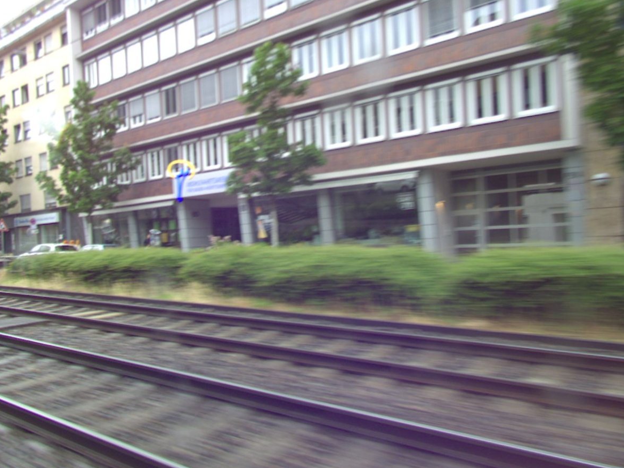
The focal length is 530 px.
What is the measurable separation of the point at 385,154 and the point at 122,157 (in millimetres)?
14461

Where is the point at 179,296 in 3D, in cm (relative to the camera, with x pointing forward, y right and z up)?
(1142, -292, -134)

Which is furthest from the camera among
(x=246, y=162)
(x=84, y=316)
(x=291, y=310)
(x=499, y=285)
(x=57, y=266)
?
(x=246, y=162)

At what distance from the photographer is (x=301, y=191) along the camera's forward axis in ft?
75.8

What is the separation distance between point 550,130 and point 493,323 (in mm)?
12522

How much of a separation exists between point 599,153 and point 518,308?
1149 centimetres

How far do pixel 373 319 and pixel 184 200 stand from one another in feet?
69.6

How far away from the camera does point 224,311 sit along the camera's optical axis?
10.0 m

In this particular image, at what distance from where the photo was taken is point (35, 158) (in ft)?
123

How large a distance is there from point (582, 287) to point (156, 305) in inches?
308

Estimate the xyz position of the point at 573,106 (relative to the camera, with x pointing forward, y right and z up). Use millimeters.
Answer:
(17402, 7892, 3779)

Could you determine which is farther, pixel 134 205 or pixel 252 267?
pixel 134 205

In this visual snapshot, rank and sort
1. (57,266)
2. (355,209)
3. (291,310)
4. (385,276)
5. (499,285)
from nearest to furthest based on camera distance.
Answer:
(499,285)
(385,276)
(291,310)
(57,266)
(355,209)

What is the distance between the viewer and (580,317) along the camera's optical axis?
7474 mm

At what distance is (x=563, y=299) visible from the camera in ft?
25.2

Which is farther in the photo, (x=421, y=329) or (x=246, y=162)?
(x=246, y=162)

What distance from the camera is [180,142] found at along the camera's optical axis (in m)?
28.3

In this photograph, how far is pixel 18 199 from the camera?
39186 millimetres

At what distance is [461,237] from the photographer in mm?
22981

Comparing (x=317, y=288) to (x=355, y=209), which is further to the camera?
(x=355, y=209)

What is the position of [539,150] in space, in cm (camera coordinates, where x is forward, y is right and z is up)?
(1793, 713, 257)

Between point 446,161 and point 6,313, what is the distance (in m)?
14.9

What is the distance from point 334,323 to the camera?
855 centimetres
